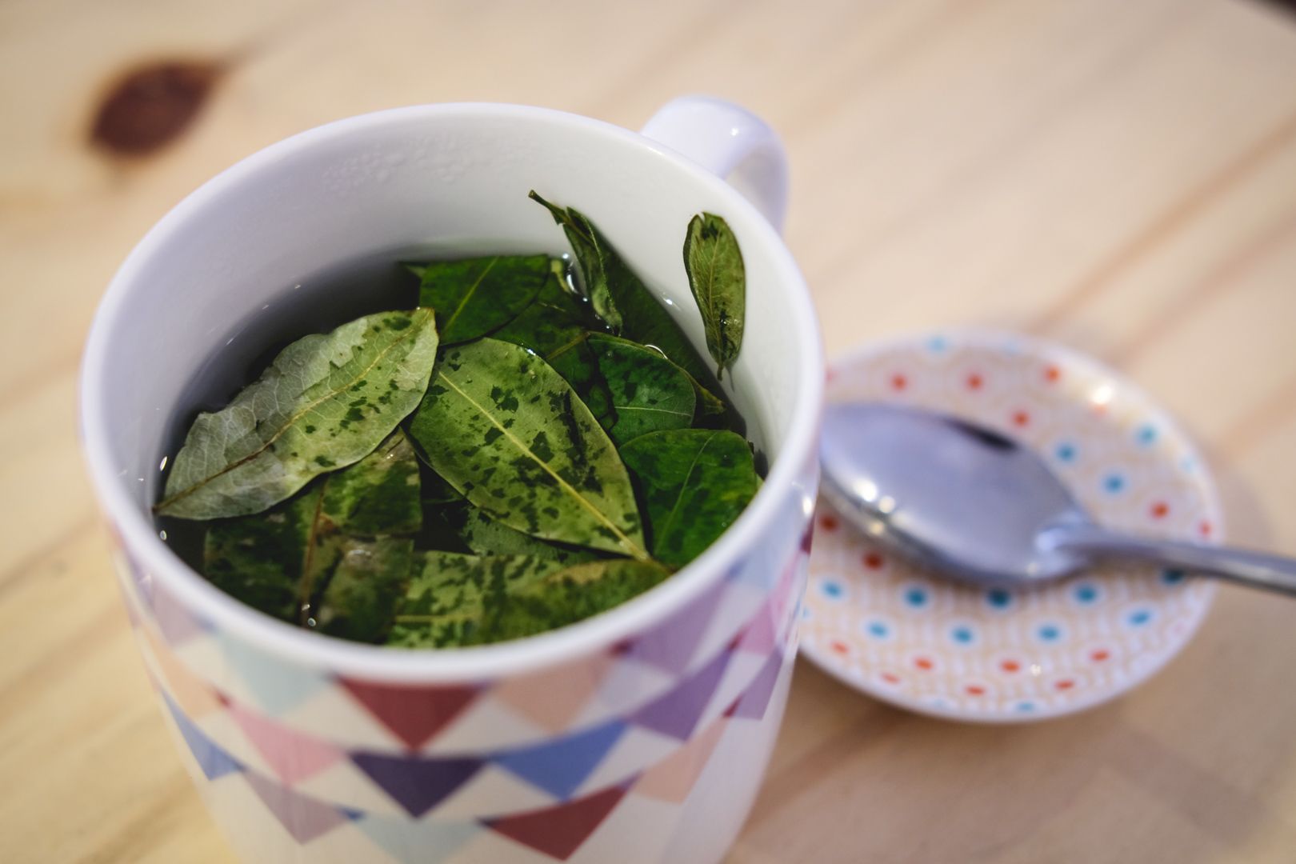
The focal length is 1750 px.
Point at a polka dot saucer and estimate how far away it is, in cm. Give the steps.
Position in the image: (1038, 623)
Edge pixels: (910, 709), (1120, 378)
Size in pixels = sqrt((1120 - 910)^2 + (709 - 378)^2) = 392 px
Actual size ≈ 6.6 cm
Distance from the camera = focal length * actual size / size in pixels = 1750 * 6.6 / 392 = 29.5 cm
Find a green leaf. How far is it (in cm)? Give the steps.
Position in the image: (303, 418)
Edge pixels: (158, 514), (436, 330)
Size in pixels = sqrt((436 - 158)^2 + (514 - 330)^2) = 333 px
Actual size ≈ 4.4 cm
Distance from the camera = focal length * actual size / size in pixels = 1750 * 4.4 / 333 = 23.1 cm
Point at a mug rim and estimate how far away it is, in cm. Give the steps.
Position in the image: (446, 657)
Edge pixels: (88, 460), (814, 424)
Size in pixels = sqrt((814 - 88)^2 + (460 - 424)^2) = 727 px
Actual size ≈ 7.5 cm
Distance from the camera = focal length * actual size / size in pixels = 1750 * 7.5 / 727 = 18.1 cm
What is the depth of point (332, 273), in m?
0.248
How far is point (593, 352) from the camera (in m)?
0.244
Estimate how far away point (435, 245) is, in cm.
25.4
